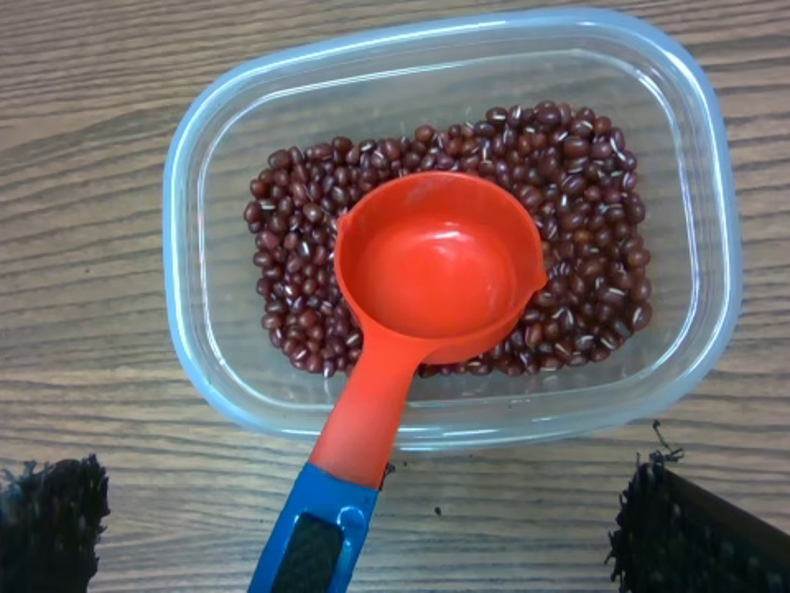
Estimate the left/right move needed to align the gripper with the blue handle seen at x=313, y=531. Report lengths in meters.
0.014 meters to the left
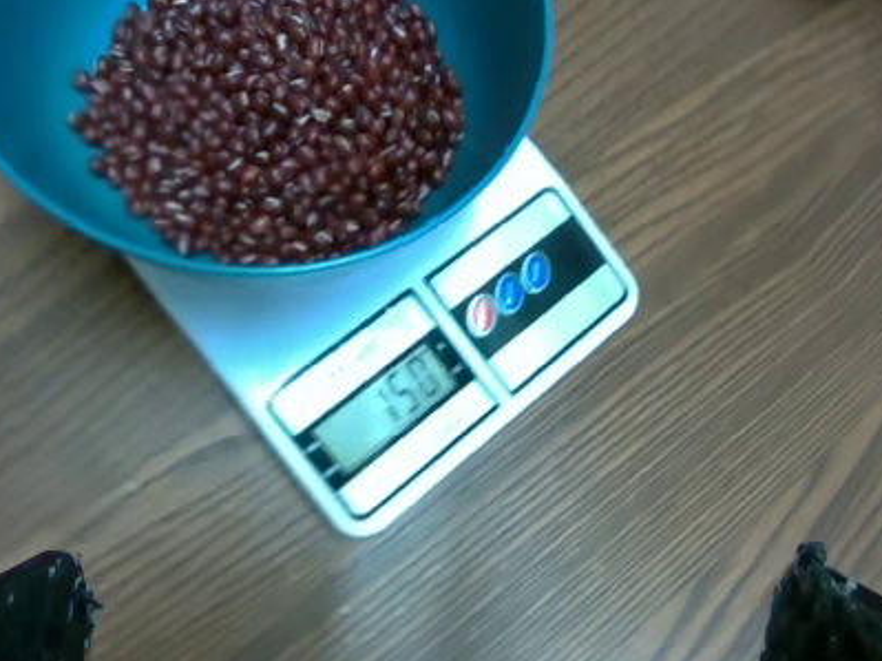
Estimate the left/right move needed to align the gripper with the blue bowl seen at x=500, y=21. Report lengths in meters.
0.020 meters to the right
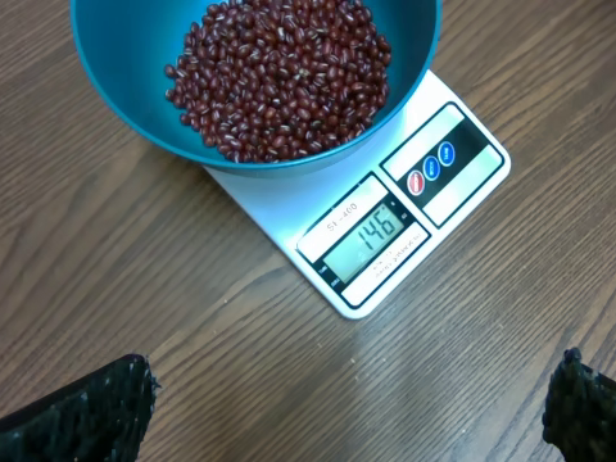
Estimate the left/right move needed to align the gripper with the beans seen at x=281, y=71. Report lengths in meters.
0.042 meters to the left
